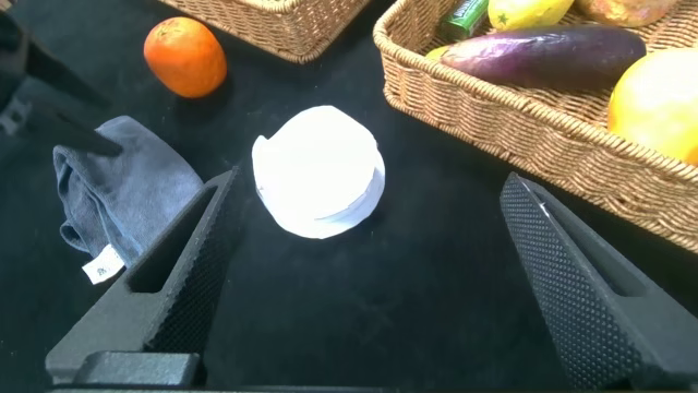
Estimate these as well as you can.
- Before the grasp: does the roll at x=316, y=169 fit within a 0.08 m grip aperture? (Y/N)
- N.
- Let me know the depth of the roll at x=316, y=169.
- Roughly 10.7 in.
